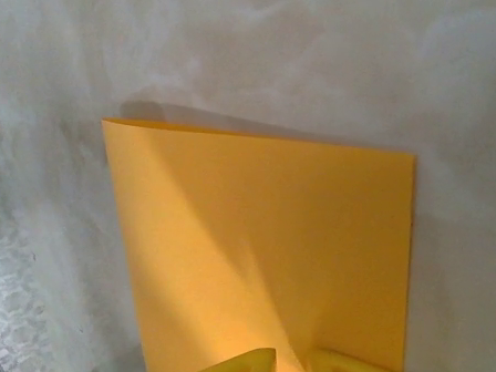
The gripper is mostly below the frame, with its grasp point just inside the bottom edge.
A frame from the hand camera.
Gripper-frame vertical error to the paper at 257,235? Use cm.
up: 2.7 cm
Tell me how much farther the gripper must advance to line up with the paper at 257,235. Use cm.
1.2 cm
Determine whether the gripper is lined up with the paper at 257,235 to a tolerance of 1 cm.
no
